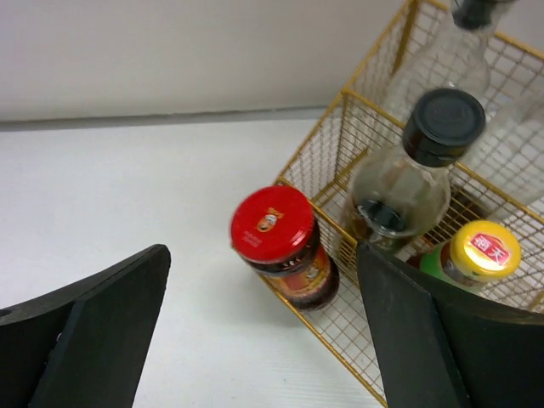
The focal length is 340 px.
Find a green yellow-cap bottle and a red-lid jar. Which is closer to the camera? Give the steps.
Green yellow-cap bottle: pixel (479, 251), depth ≈ 17.7 cm
Red-lid jar: pixel (279, 242), depth ≈ 23.6 cm
Comparison: 17.7 < 23.6
Closer: green yellow-cap bottle
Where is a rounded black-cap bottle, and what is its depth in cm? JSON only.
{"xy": [424, 161], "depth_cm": 15.5}
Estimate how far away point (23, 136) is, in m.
0.55
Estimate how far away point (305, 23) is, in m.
0.39
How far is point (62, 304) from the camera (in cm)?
8.1
